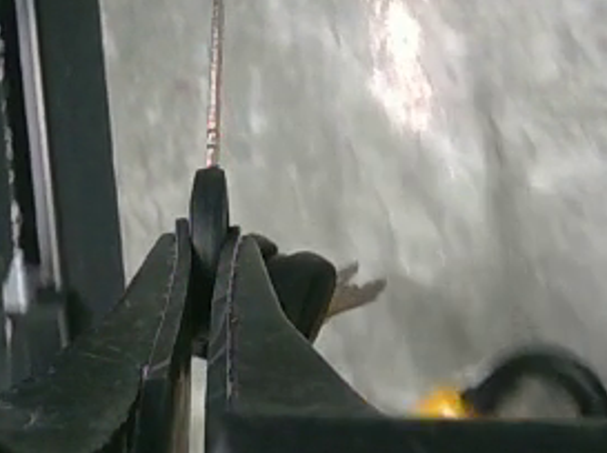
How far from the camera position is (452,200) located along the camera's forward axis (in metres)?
0.24

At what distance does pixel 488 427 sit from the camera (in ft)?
0.11

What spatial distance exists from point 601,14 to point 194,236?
0.462 ft

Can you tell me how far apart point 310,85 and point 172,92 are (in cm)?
4.8

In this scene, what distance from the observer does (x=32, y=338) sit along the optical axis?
30.2 cm

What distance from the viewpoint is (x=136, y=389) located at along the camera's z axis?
0.08 metres

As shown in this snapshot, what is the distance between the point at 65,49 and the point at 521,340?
0.18 meters

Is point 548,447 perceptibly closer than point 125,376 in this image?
Yes

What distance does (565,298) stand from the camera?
23.5 cm

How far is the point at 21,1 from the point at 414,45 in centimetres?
14.8

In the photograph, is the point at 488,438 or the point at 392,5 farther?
the point at 392,5

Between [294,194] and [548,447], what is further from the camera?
[294,194]

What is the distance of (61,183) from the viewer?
30.0 cm

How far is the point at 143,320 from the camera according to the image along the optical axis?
10.1 centimetres

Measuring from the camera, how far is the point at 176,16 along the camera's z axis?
27.4cm

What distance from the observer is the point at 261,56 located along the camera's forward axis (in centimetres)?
26.3

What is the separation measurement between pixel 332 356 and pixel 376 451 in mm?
229

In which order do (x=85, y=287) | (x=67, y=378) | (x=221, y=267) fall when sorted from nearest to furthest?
(x=67, y=378), (x=221, y=267), (x=85, y=287)

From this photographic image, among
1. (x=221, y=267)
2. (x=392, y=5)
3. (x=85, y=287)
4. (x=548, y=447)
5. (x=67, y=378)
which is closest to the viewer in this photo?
(x=548, y=447)

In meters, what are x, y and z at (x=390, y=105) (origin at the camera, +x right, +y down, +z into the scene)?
(0.024, -0.035, 0.249)

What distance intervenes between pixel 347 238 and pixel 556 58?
76 millimetres

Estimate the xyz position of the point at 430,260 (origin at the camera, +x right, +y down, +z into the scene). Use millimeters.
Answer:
(35, 9, 248)

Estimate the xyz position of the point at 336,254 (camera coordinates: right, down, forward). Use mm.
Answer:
(9, 8, 258)
